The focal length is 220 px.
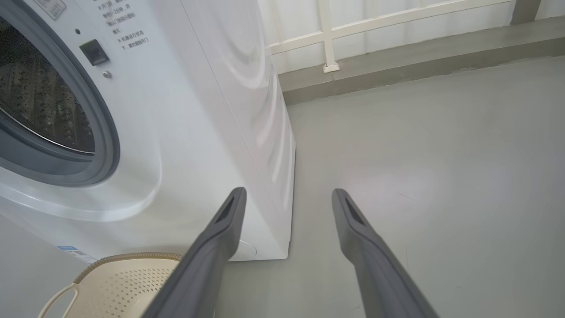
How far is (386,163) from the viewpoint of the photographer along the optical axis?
0.607 metres

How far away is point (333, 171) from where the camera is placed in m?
0.641

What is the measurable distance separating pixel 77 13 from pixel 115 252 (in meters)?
0.508

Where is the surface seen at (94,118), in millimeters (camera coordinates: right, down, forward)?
(-235, -51, 267)

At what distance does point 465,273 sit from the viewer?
366 mm

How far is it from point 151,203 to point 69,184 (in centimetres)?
16.0

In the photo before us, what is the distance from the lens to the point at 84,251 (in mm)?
518

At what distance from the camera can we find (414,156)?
1.961ft

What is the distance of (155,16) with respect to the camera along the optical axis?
7.10 inches

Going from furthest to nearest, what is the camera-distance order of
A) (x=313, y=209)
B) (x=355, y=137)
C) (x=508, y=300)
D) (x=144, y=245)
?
(x=355, y=137) → (x=313, y=209) → (x=144, y=245) → (x=508, y=300)

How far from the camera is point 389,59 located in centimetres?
96.9

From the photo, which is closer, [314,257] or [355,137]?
[314,257]

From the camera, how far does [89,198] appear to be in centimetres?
39.0

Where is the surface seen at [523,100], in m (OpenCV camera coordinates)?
(0.746, -0.181, 0.639)

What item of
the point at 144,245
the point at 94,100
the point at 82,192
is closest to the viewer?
the point at 94,100

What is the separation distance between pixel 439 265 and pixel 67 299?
70.3 cm

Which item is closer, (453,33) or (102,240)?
(102,240)

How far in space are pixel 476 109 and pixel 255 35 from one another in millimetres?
708

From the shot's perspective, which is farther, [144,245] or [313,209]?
[313,209]

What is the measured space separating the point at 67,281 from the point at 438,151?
43.51 inches

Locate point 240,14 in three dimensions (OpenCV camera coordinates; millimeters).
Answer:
(-70, -240, 360)

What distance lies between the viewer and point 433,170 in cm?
54.6

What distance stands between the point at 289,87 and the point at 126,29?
86.5 centimetres
